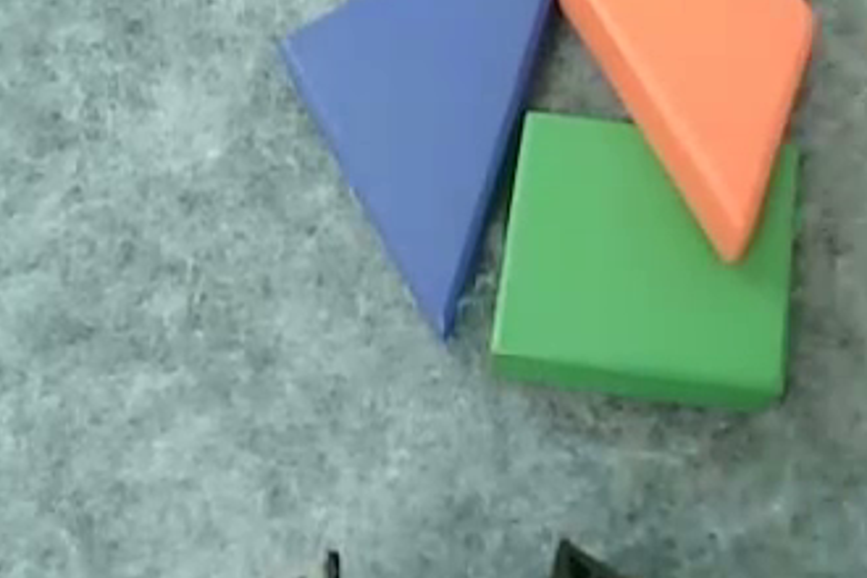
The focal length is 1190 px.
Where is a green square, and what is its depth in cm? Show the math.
Pixel: (618, 300)
Edges: (505, 243), (789, 281)
Size in pixels = √((789 − 505)² + (281 − 243)²) = 287 px
Real size ≈ 3.3 cm
Depth = focal length × real size ÷ size in pixels = 1190 × 3.3 ÷ 287 = 13.7 cm
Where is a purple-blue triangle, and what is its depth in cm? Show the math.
Pixel: (413, 72)
Edges: (288, 39), (518, 111)
Size in pixels = √((518 − 288)² + (111 − 39)²) = 241 px
Real size ≈ 3.1 cm
Depth = focal length × real size ÷ size in pixels = 1190 × 3.1 ÷ 241 = 15.3 cm
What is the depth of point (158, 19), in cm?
16.0
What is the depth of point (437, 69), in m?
0.151
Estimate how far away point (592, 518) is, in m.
0.144
